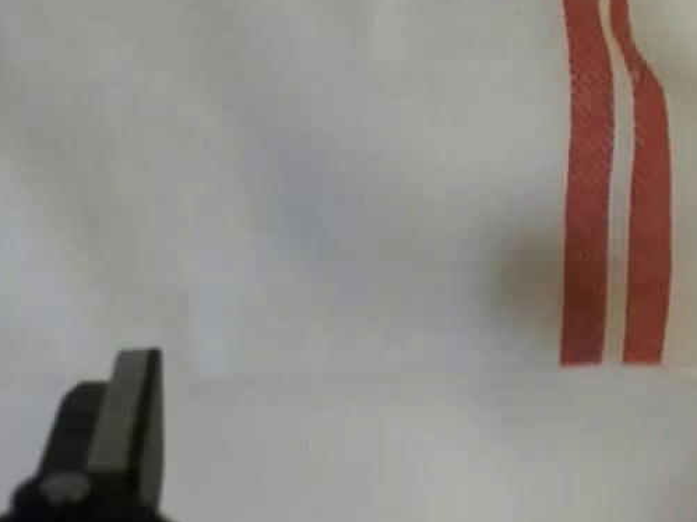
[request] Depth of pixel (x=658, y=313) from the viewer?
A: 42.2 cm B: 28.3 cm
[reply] B
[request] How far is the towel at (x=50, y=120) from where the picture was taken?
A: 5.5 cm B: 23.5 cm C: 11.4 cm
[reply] B
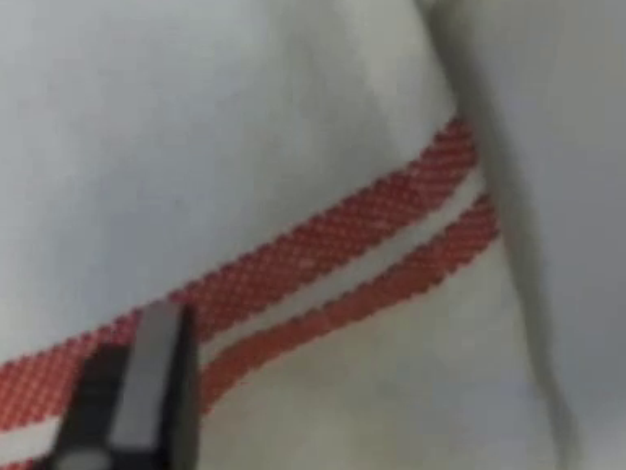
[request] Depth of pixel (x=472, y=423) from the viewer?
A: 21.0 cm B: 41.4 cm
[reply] A
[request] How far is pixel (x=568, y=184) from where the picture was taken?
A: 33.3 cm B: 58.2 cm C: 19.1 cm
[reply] C
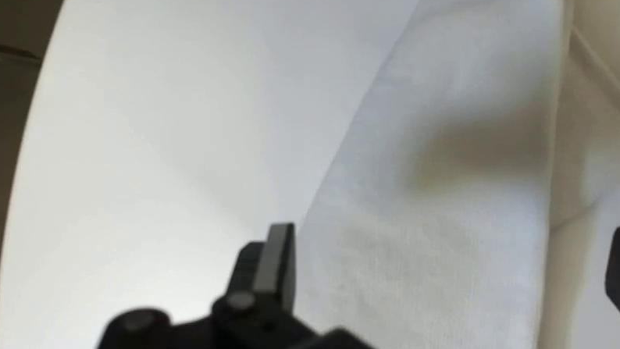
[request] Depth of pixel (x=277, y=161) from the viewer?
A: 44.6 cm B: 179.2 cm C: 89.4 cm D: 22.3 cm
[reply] D
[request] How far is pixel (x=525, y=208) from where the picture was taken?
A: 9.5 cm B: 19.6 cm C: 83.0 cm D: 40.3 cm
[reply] B
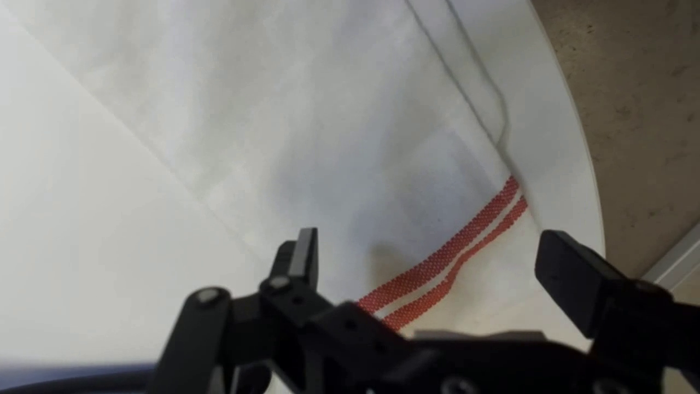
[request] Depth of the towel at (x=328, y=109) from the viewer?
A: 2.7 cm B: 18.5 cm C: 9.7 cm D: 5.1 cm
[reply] B
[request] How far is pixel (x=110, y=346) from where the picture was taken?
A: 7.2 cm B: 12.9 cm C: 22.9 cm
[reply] C
